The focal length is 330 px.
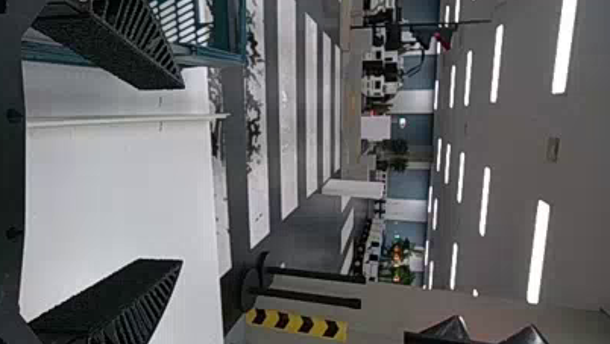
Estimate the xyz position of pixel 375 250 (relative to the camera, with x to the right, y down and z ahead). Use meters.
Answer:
(2.096, 2.357, 9.826)

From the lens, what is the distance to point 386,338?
2.320 m

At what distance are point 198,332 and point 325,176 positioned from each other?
468.1cm

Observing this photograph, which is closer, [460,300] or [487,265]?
[460,300]

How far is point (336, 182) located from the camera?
17.627 ft

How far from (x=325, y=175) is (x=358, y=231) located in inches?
225.07

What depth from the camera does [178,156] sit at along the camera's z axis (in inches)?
21.55

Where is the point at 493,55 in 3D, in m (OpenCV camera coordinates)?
(3.347, -2.077, 5.852)

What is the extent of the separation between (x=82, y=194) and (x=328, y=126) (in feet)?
16.690

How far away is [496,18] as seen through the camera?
5.718 metres

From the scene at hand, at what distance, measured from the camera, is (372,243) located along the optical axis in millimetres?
10448

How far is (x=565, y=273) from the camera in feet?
10.194

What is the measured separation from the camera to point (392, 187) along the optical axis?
14149 mm

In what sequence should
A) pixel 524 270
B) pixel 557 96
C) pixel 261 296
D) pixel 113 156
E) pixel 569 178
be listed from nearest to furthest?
1. pixel 113 156
2. pixel 261 296
3. pixel 569 178
4. pixel 557 96
5. pixel 524 270

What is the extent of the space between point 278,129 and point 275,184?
0.519 m

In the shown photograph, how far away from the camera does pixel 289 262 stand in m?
3.628

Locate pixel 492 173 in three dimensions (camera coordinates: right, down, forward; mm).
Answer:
(3214, 26, 5664)

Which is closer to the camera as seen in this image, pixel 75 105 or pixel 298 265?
pixel 75 105

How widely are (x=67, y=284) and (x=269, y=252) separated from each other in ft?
8.802

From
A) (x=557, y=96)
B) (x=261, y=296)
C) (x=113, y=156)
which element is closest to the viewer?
(x=113, y=156)

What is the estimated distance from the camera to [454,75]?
9.689m

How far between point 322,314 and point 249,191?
1.132 metres

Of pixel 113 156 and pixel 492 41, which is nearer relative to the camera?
pixel 113 156
